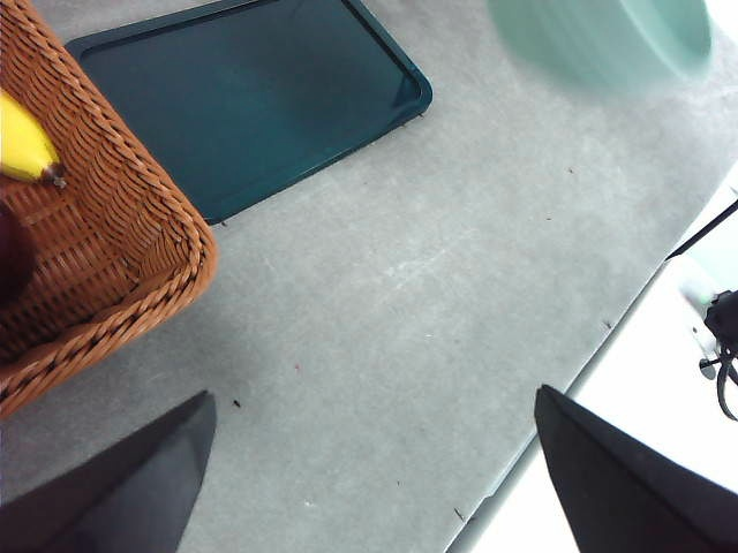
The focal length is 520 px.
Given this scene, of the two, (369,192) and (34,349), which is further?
(369,192)

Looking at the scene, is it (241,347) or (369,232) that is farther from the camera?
(369,232)

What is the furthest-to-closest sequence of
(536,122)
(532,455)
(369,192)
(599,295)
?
(536,122) > (599,295) > (369,192) > (532,455)

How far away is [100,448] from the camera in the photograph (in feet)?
0.92

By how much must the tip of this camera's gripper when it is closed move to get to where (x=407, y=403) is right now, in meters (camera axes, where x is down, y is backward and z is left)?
(0.057, -0.234, -0.019)

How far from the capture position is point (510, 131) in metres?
0.51

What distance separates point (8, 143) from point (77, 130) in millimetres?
35

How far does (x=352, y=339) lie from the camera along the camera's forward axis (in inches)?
14.18

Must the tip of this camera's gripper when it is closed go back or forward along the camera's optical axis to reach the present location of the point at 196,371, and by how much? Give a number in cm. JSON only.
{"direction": "forward", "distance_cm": 19.0}

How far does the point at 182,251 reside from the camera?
0.929 ft

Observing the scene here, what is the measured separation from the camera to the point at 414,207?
0.43 m

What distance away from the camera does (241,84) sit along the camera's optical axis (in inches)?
16.03

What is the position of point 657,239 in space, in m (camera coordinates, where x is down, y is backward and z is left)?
(-0.039, -0.531, -0.282)

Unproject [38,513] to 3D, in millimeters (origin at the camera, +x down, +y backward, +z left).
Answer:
(34, -74, 48)

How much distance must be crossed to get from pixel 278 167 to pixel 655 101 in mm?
494

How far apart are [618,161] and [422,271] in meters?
0.29

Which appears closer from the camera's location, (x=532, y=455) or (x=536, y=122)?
(x=532, y=455)

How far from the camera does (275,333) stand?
34.1 centimetres

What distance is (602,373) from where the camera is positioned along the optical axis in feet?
1.42

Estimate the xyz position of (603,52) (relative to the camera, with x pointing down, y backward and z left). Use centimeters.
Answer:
(-27.2, -63.5, -27.2)

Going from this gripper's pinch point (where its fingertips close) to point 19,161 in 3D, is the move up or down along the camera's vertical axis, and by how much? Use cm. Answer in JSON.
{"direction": "up", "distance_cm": 9.1}

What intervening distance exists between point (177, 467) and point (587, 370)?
391 millimetres

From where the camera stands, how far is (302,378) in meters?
0.34

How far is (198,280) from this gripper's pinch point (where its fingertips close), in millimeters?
181

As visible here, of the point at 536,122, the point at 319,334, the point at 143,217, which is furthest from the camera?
the point at 536,122

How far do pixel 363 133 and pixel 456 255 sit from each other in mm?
126

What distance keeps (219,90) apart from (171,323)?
18.6cm
